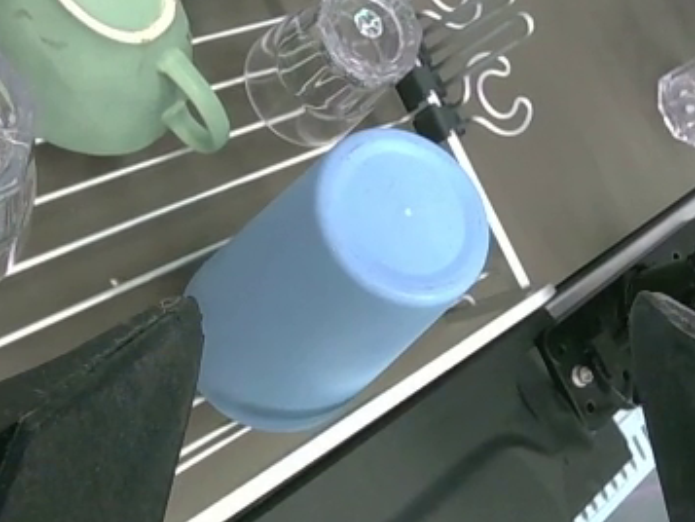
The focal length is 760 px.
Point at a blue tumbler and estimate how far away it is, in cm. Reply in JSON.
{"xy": [357, 258], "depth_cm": 22.0}
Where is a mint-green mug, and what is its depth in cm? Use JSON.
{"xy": [76, 4], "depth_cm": 26.7}
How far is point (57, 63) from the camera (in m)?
0.28
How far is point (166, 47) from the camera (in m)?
0.29
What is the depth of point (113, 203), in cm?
35.9
